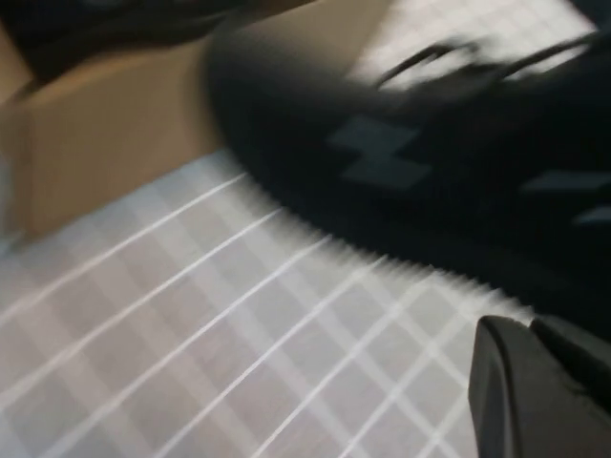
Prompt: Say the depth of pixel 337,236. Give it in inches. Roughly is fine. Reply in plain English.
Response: 9 inches from the camera.

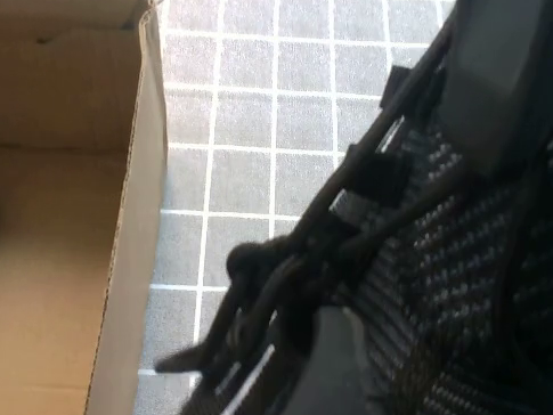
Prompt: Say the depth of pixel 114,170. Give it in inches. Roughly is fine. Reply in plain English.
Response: 16 inches from the camera.

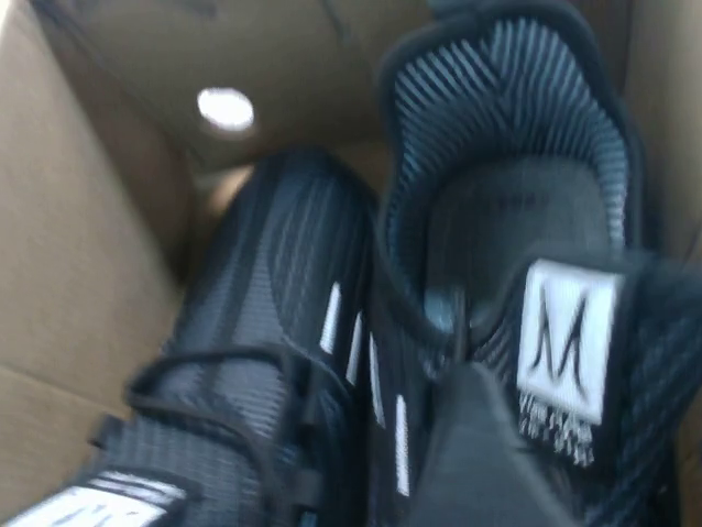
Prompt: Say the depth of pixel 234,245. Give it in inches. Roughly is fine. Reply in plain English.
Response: 10 inches from the camera.

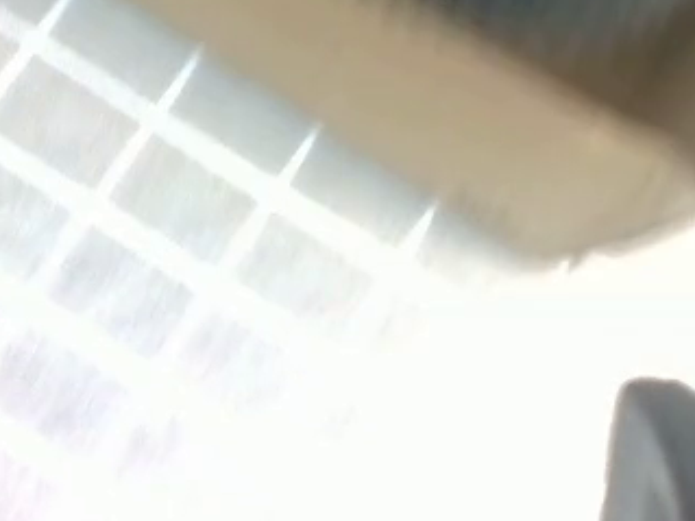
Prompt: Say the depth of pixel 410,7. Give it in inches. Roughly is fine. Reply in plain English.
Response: 13 inches from the camera.

